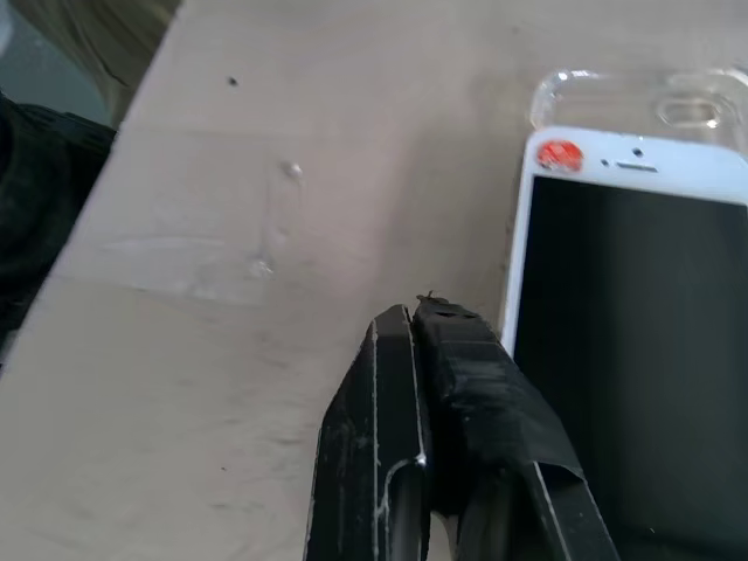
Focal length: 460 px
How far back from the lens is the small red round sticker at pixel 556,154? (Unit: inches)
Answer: I'd estimate 4.9in.
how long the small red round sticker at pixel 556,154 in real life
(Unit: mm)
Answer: It measures roughly 12mm.
